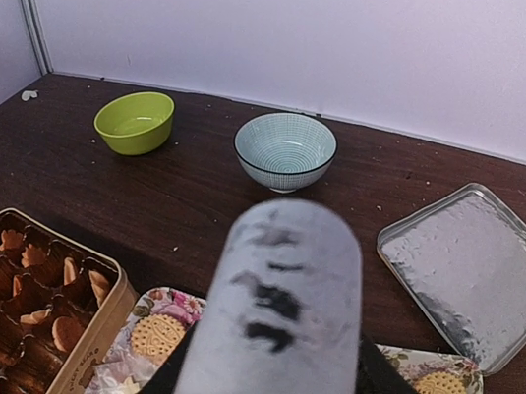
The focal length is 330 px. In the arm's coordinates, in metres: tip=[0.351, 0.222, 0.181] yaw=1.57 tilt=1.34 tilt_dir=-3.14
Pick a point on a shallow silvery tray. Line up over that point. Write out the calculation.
Shallow silvery tray: pixel (478, 271)
Spot straight below the gripper: below the image
Error right in the image ~ 0.211 m
Error up in the image ~ 0.114 m
Image right, in the arm's axes = (cos(yaw), sin(yaw)) = (cos(1.57), sin(1.57)) = (0.001, 1.000)
Image up, in the arm's axes = (-sin(yaw), cos(yaw)) = (-1.000, 0.001)
Move = error right * image right + error up * image up = 0.211 * (0.001, 1.000) + 0.114 * (-1.000, 0.001) = (-0.114, 0.211) m
Target = tip + move = (0.351, 0.222) + (-0.114, 0.211) = (0.237, 0.433) m
Length of the move = sqrt((-0.114)**2 + 0.211**2) = 0.240 m
Already lined up (within 0.02 m)? 0.240 >= 0.02, so no
